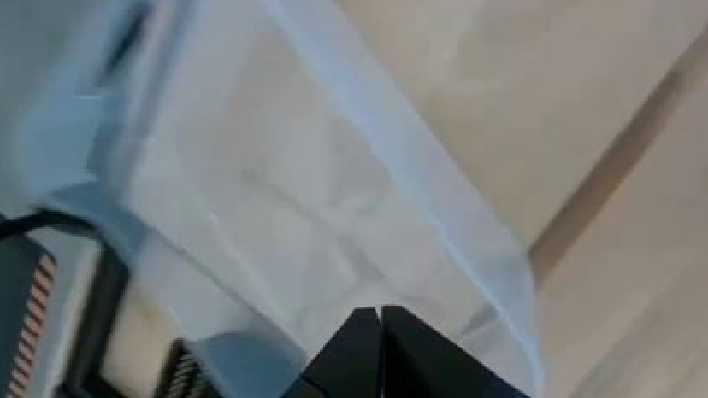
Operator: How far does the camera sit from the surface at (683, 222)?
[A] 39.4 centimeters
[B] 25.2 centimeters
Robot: [B]
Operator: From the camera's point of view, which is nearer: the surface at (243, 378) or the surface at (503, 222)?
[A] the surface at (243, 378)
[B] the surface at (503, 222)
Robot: [B]
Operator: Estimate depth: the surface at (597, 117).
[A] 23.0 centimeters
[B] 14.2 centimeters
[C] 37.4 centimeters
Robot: [A]
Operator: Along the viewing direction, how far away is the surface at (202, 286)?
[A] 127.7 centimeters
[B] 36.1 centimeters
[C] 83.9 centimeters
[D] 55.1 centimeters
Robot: [B]
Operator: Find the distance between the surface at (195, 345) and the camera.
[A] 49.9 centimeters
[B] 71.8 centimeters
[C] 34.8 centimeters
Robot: [C]
